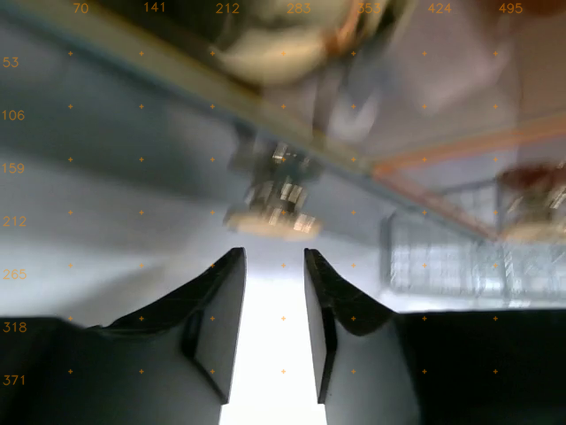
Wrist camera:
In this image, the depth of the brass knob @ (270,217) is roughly 131 mm.
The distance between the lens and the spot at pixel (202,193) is 166 mm.
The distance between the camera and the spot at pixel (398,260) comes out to 280 mm.
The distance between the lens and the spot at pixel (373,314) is 76 mm.
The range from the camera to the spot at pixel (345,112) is 80 mm.
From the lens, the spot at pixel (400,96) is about 72 mm away.
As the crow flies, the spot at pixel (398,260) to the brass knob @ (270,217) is 182 mm.
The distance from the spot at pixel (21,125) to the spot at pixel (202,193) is 73 mm.
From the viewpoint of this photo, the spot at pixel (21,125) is 117 mm away.
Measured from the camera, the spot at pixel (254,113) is 78 mm away.
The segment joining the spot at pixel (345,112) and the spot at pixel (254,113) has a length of 21 mm.
